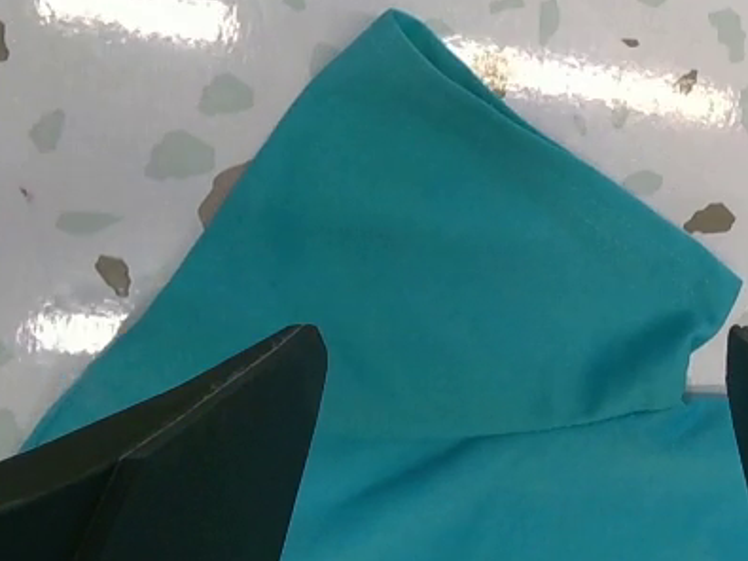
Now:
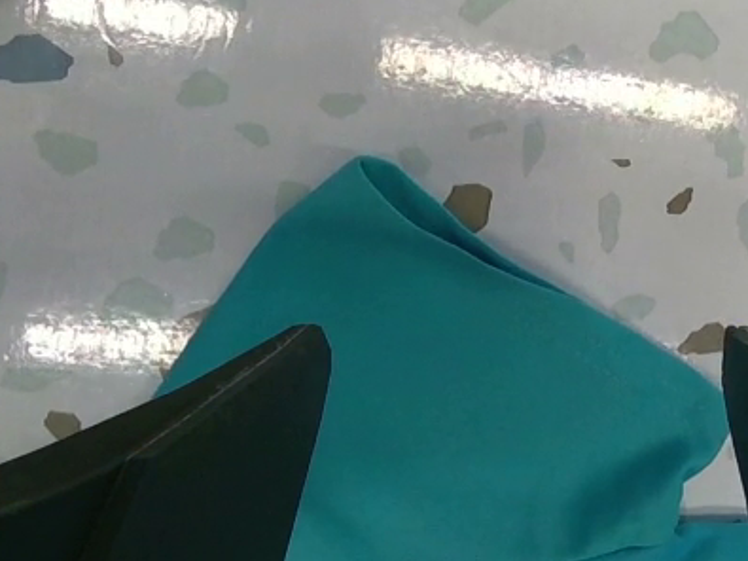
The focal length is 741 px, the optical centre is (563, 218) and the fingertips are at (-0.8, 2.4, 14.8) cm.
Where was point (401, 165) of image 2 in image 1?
[427, 33]
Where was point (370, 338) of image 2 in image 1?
[397, 200]
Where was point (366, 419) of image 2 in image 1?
[391, 279]
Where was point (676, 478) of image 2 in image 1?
[684, 346]
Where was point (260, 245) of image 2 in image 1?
[295, 104]
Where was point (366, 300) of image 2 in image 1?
[394, 162]
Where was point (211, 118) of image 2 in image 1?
out of view
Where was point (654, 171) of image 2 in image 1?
[661, 52]
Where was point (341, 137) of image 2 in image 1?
[371, 4]
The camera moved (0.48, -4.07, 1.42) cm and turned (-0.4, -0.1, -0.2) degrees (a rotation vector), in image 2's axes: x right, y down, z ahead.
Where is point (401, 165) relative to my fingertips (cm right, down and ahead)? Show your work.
Match in image 1: (427, 33)
Lens distortion: small
With the camera's turn undone = (427, 33) rotated by (0.4, 0.1, 0.2) degrees = (429, 27)
Parallax in y = 27 − 165 = -138 px
Pixels from centre = 27 − 218 = -191 px
Depth = (focal length × move down − pixels from centre × move ahead) ÷ parallax = (741 × (-4.07) − (-191) × 1.42) ÷ (-138) = (-3015.87 − (-271.22)) ÷ (-138) = -2744.65 ÷ (-138) = 19.9 cm
Right of the camera = (x − centre x) × depth ÷ focal length = (401 − 563) × 19.9 ÷ 741 = -4.4 cm
Down from the camera = (y − centre y) × depth ÷ focal length = (165 − 218) × 19.9 ÷ 741 = -1.4 cm
Offset = (right, down, depth) − fingertips = (-4.4, -1.4, 19.9) − (-0.8, 2.4, 14.8) = (-3.6, -3.8, 5.1) cm
Between the fingers? no
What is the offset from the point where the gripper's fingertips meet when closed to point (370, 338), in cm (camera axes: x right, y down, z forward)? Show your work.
Match in image 1: (397, 200)
Lens distortion: small
With the camera's turn undone = (397, 200) rotated by (0.4, 0.1, 0.2) degrees = (398, 194)
Parallax in y = 194 − 338 = -144 px
Pixels from centre = 194 − 218 = -24 px
Depth = (focal length × move down − pixels from centre × move ahead) ÷ parallax = (741 × (-4.07) − (-24) × 1.42) ÷ (-144) = (-3015.87 − (-34.08)) ÷ (-144) = -2981.79 ÷ (-144) = 20.7 cm
Right of the camera = (x − centre x) × depth ÷ focal length = (370 − 563) × 20.7 ÷ 741 = -5.4 cm
Down from the camera = (y − centre y) × depth ÷ focal length = (338 − 218) × 20.7 ÷ 741 = 3.4 cm
Offset = (right, down, depth) − fingertips = (-5.4, 3.4, 20.7) − (-0.8, 2.4, 14.8) = (-4.6, 1.0, 5.9) cm
Between the fingers? no
